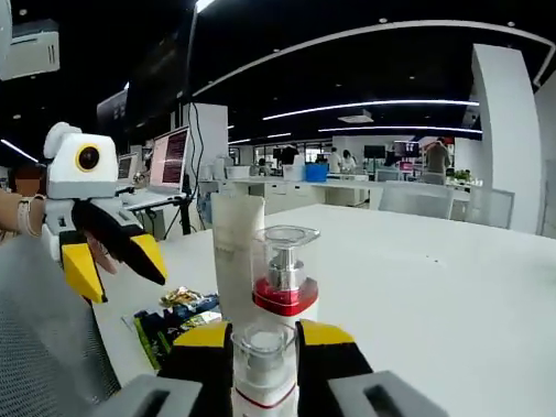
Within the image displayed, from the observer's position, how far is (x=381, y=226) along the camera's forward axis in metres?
0.791

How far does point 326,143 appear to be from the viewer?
5.619m

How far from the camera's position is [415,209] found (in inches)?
41.87

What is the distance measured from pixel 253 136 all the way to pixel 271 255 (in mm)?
5978

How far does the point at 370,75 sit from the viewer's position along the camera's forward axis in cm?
324.0

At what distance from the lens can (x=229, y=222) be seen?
169mm

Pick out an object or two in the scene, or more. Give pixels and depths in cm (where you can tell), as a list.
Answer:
- tall pale tube (235, 244): 16.5 cm
- chair (37, 336)
- white table (446, 296): 30.2 cm
- small white bottle (263, 392)

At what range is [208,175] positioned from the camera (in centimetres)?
433.2

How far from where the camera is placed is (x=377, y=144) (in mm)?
5195

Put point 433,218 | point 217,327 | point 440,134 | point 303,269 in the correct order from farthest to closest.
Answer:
point 440,134 > point 433,218 > point 303,269 > point 217,327

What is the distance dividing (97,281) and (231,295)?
103 millimetres

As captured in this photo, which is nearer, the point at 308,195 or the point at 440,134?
the point at 308,195

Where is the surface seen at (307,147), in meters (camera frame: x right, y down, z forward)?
(0.755, -1.530, 5.703)

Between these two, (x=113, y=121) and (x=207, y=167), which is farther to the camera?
(x=207, y=167)

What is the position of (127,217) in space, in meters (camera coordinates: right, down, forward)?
(-0.137, 0.007, 0.180)

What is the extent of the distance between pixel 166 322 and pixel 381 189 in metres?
2.385

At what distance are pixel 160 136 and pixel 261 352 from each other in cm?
99.3

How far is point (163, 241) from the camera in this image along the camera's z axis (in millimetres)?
655
